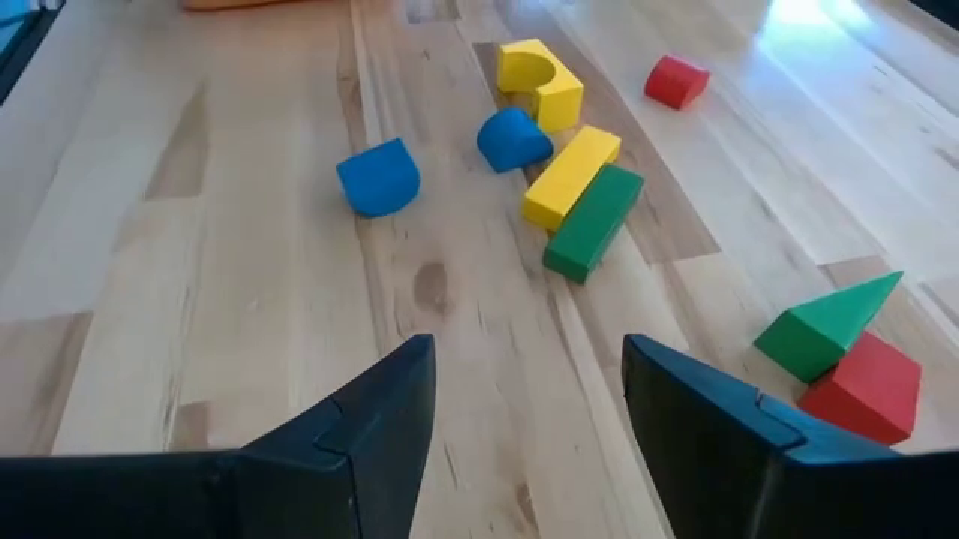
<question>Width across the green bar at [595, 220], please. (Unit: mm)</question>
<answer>About 25 mm.</answer>
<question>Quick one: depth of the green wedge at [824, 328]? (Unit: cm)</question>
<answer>Depth: 19.3 cm.</answer>
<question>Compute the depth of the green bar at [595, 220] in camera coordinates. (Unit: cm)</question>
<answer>Close to 24.8 cm.</answer>
